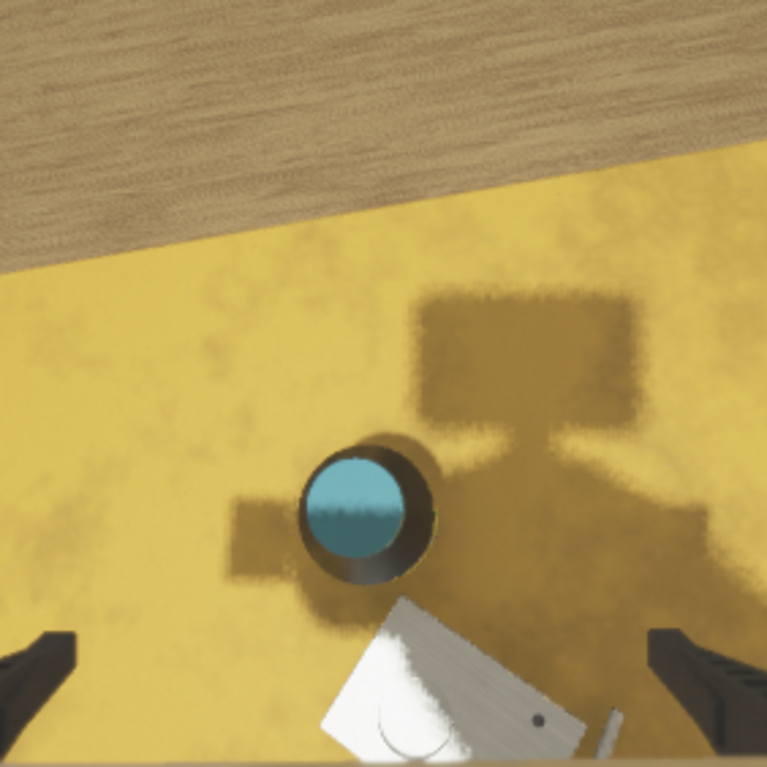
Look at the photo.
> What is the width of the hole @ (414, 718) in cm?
Approximately 3 centimeters.
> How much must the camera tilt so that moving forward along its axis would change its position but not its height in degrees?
Approximately 77°.
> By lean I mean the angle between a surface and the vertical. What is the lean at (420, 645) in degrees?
Approximately 90°.
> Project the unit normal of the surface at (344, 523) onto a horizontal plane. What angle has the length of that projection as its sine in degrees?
Approximately 0°.
